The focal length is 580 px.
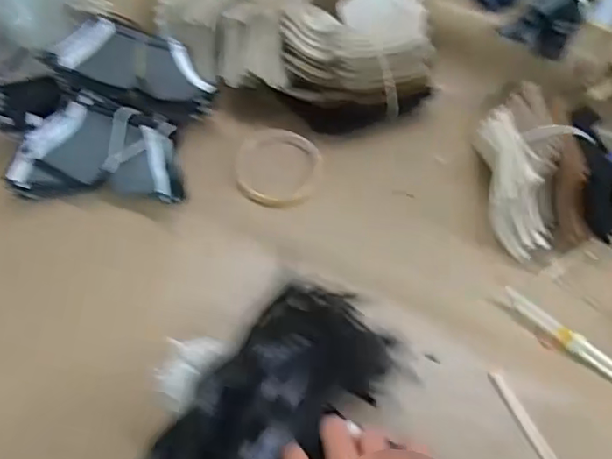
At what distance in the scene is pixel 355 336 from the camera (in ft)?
1.51

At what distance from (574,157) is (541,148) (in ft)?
0.09

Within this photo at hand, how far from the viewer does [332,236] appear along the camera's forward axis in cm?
54.2

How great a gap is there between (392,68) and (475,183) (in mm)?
138

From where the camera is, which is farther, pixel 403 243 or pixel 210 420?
pixel 403 243

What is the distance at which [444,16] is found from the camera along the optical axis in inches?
24.66

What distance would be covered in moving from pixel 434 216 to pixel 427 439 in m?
0.21

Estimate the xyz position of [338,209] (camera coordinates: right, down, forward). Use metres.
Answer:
(0.030, -0.019, 0.548)

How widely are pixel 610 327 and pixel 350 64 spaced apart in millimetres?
336

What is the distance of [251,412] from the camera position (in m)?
0.38

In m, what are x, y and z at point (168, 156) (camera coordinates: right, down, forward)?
(-0.126, -0.067, 0.528)

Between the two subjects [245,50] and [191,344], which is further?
[245,50]

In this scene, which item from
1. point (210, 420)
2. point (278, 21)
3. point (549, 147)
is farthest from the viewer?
point (278, 21)

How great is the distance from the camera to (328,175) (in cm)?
56.2

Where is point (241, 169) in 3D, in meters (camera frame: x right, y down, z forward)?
(-0.063, -0.058, 0.559)

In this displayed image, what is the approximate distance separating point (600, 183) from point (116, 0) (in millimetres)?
508

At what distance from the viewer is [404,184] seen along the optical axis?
56.6cm

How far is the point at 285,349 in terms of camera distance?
0.43 meters

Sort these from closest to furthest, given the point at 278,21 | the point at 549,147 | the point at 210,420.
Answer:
the point at 210,420, the point at 549,147, the point at 278,21

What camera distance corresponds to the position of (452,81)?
0.66 meters

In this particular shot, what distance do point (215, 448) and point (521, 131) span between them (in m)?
0.38

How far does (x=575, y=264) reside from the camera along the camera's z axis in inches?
21.34
